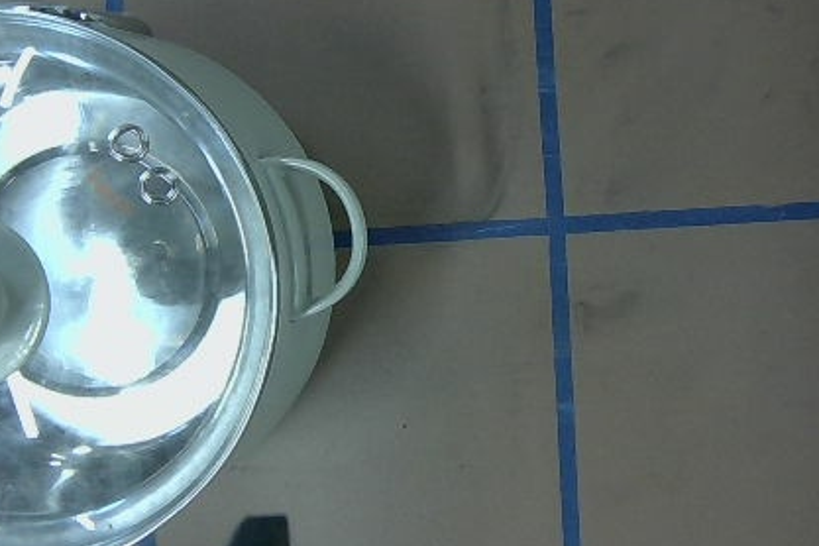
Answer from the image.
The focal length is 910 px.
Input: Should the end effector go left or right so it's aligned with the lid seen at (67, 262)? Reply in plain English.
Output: It's left for the lid seen at (67, 262).
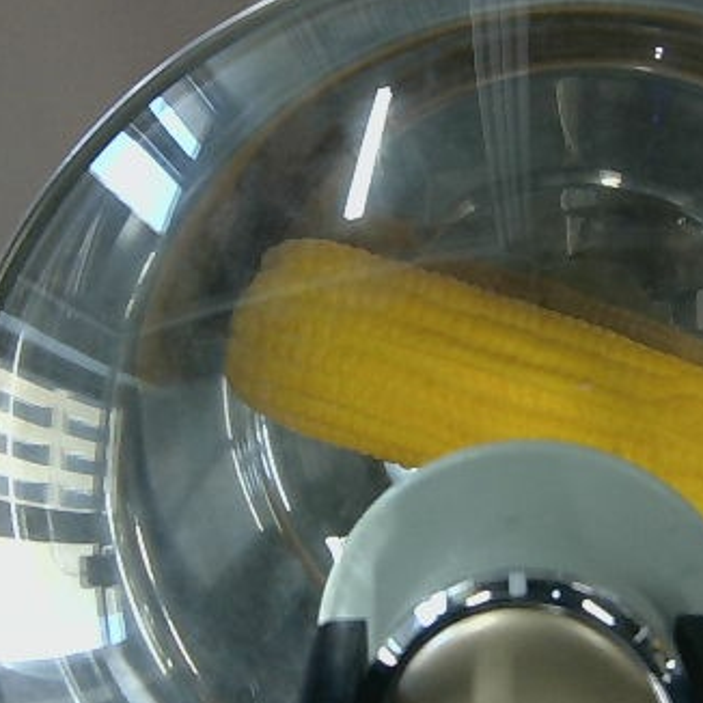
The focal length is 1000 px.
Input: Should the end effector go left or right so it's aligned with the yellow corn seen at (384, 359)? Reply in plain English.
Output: It's left for the yellow corn seen at (384, 359).
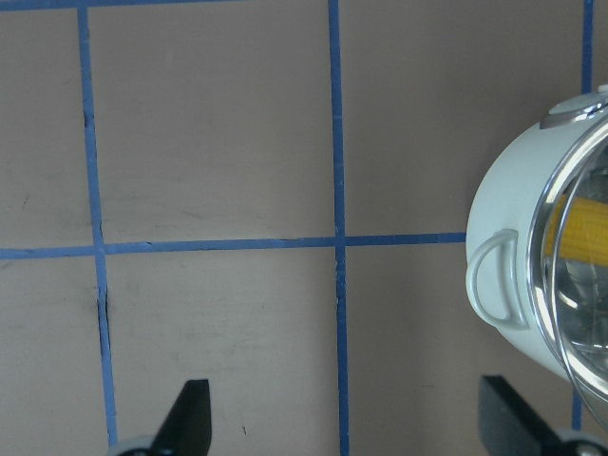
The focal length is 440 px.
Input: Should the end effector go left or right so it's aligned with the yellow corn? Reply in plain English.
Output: It's right for the yellow corn.
